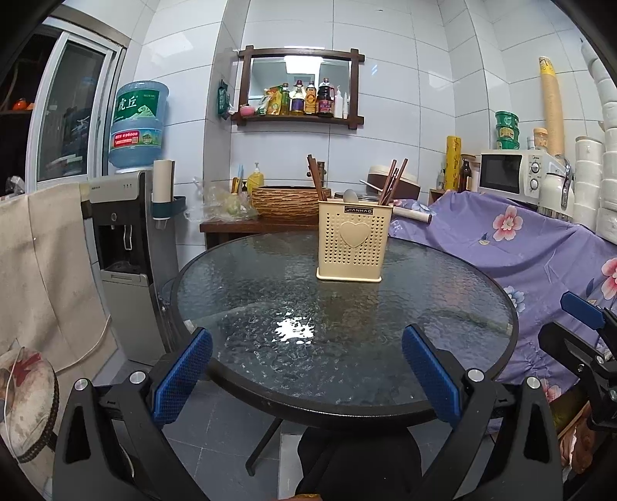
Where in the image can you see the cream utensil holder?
(353,241)

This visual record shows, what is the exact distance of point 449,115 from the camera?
47.20 inches

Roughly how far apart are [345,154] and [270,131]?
1.547 ft

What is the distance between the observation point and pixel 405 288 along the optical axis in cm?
44.8

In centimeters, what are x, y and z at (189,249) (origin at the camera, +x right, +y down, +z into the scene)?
(-58.0, -4.7, 106.1)

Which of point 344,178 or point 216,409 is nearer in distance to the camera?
point 216,409

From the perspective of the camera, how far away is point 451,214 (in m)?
1.035

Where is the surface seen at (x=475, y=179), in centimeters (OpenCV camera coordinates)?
(92.4, -44.3, 101.3)

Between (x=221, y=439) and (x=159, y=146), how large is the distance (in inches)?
49.11

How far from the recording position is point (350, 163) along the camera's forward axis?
132.8cm

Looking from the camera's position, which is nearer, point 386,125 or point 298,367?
point 298,367

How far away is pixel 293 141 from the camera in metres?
1.279

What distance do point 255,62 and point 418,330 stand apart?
65.19 inches

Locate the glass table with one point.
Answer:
[247,285]

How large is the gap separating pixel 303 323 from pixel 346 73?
4.933ft

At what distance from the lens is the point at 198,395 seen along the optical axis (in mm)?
857

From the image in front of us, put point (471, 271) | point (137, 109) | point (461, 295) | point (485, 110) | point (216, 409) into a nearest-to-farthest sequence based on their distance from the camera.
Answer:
point (461, 295), point (471, 271), point (137, 109), point (216, 409), point (485, 110)

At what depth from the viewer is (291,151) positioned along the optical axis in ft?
4.259

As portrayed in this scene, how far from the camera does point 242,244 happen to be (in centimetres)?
69.1
